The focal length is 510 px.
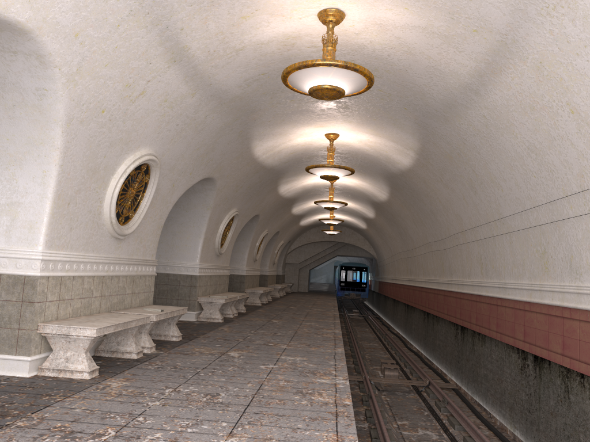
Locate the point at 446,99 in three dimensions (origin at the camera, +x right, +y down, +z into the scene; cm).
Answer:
(202, -162, 681)

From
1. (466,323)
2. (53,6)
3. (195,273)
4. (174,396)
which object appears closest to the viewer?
(53,6)

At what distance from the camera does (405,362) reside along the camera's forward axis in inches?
511

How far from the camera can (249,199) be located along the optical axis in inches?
524

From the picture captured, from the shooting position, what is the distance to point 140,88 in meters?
5.57

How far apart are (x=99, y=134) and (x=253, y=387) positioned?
123 inches

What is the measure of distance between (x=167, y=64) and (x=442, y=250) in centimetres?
863

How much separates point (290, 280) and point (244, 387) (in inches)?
1022

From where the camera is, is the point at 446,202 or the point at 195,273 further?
the point at 195,273

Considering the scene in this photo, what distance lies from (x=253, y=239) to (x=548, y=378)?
462 inches

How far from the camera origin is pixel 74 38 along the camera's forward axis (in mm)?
4258

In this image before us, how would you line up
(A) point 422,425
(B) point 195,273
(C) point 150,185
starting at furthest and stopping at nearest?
(B) point 195,273 > (A) point 422,425 > (C) point 150,185

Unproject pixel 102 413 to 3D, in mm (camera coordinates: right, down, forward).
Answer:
(-1478, 1478, 3918)

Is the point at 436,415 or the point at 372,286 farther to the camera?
the point at 372,286

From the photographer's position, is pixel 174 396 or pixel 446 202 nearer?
pixel 174 396

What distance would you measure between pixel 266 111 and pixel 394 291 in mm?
15374

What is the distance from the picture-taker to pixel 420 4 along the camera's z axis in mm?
5057

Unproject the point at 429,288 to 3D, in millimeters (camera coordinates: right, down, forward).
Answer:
(3712, 1852, 14097)

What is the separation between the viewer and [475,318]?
9539 millimetres

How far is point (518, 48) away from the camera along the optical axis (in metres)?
4.83

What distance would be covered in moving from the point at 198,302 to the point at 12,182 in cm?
646

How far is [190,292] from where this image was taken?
11.0 metres

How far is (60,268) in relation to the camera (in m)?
5.43
